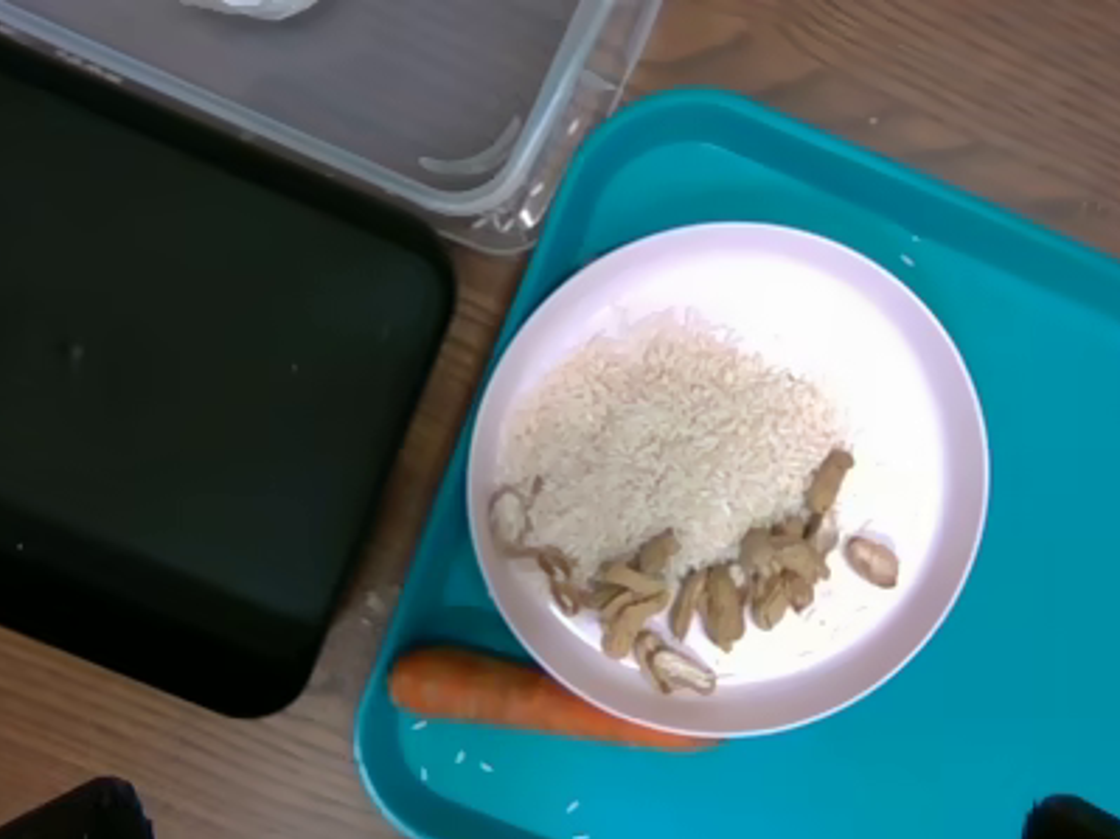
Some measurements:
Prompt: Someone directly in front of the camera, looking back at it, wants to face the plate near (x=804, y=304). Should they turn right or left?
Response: Left.

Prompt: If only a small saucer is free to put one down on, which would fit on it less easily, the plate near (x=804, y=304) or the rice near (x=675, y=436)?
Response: The plate.

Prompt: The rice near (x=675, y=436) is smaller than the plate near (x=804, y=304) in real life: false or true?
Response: True.

